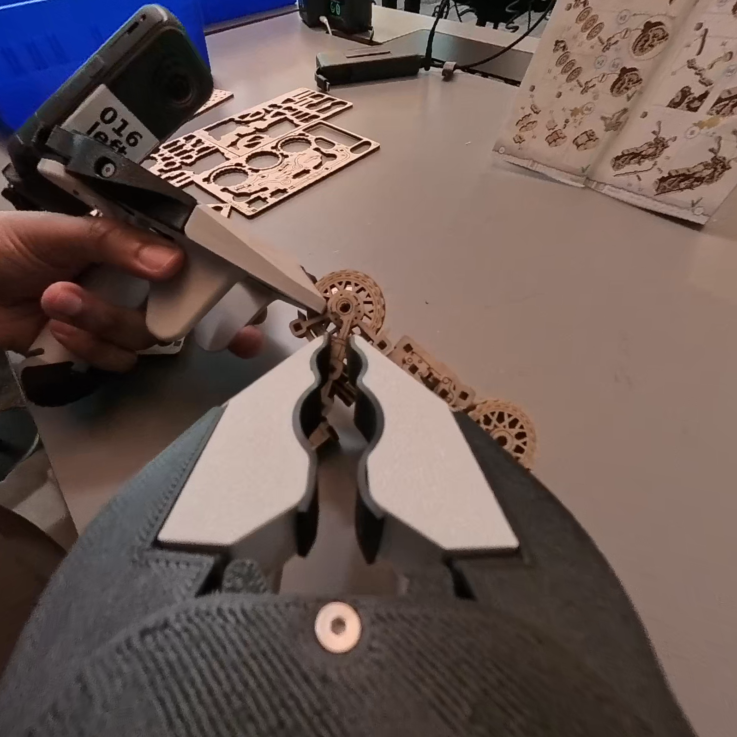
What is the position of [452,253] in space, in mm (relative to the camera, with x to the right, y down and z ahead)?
(60, -85, 281)

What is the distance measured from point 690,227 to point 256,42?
68.3 cm

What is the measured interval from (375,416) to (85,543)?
6.5 centimetres

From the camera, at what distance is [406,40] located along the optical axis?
1.915 ft

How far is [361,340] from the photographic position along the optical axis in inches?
4.97

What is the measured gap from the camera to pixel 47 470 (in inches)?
10.65

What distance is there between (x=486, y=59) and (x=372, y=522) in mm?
613

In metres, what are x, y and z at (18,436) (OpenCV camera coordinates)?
(-0.948, 0.184, 0.929)

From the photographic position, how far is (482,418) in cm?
16.1

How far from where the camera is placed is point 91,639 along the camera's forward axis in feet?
0.160

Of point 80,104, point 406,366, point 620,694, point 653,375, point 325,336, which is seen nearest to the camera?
point 620,694

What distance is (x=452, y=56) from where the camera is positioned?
1.754 ft

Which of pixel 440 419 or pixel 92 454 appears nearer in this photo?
pixel 440 419

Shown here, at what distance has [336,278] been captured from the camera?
6.36 inches

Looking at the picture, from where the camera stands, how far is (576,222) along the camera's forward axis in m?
0.303

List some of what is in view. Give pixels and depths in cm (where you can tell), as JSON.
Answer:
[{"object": "wooden model", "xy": [381, 335]}, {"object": "punched-out plywood sheet", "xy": [266, 152], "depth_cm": 37.1}, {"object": "grey bench", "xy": [569, 311], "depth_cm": 24.6}, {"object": "instruction sheet", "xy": [664, 71], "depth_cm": 28.6}]

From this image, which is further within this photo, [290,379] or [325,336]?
[325,336]

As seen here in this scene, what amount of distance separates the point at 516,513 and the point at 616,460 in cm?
14.8
